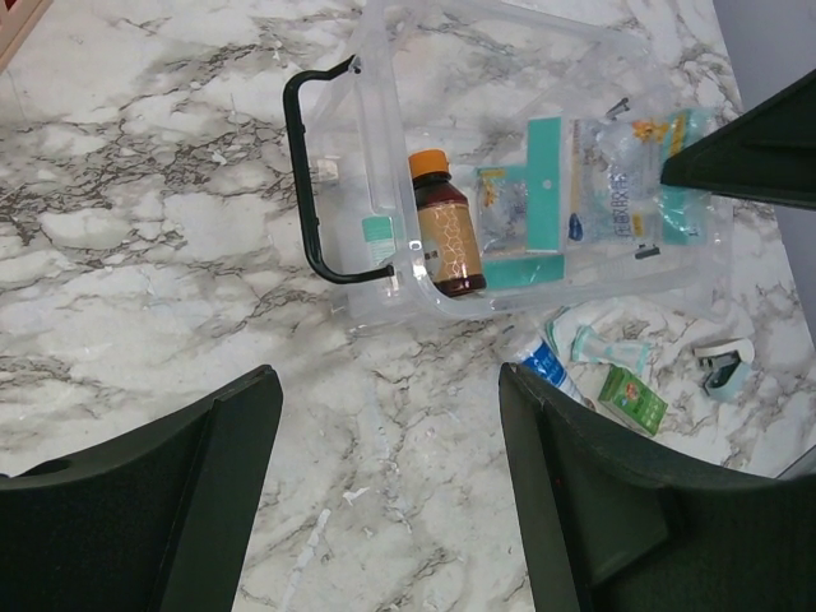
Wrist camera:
how far sideways is the brown bottle from the tool tip
[mm] Tell me briefly.
31 mm to the right, roughly.

Say which of the medicine kit and the orange cap is closer to the gripper's fingertips. Answer in a sentence.
The answer is the orange cap.

Camera distance of the brown bottle in mm? Tell me briefly.
321 mm or so.

